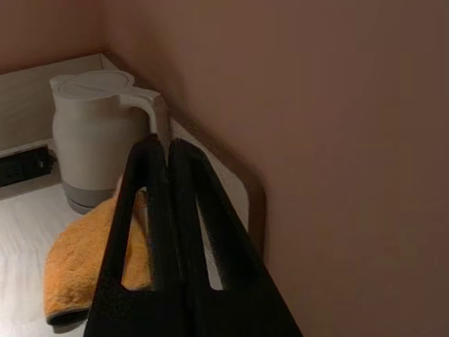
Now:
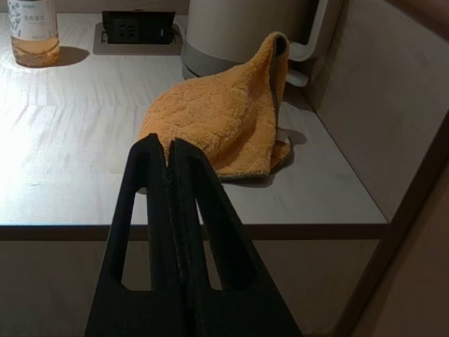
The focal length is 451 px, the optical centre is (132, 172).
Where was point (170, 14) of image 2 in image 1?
[43, 148]
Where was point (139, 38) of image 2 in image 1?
[24, 175]
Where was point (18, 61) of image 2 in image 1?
out of view
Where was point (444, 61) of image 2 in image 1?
[235, 186]
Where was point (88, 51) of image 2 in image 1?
out of view
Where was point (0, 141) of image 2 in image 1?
out of view
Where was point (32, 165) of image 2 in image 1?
out of view
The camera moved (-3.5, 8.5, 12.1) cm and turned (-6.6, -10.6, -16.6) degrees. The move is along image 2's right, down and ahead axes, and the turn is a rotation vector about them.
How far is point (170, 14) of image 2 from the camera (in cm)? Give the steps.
Same point in image 1: (43, 148)
Lens distortion: small
Corrected for the turn = (43, 148) rotated by (6.6, 10.6, 16.6) degrees = (144, 84)
Disparity in y = 84 - 14 = 70 px
Pixels from centre = 84 - 172 = -88 px
Depth = (focal length * move down - pixels from centre * move ahead) / disparity = (451 * 8.5 - (-88) * 12.1) / 70 = (3833.5 - (-1064.8)) / 70 = 4898.3 / 70 = 70.0 cm
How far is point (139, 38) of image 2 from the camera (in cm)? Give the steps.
Same point in image 1: (24, 175)
Lens distortion: small
Corrected for the turn = (24, 175) rotated by (6.6, 10.6, 16.6) degrees = (119, 105)
Disparity in y = 105 - 38 = 67 px
Pixels from centre = 105 - 172 = -67 px
Depth = (focal length * move down - pixels from centre * move ahead) / disparity = (451 * 8.5 - (-67) * 12.1) / 67 = (3833.5 - (-810.7)) / 67 = 4644.2 / 67 = 69.3 cm
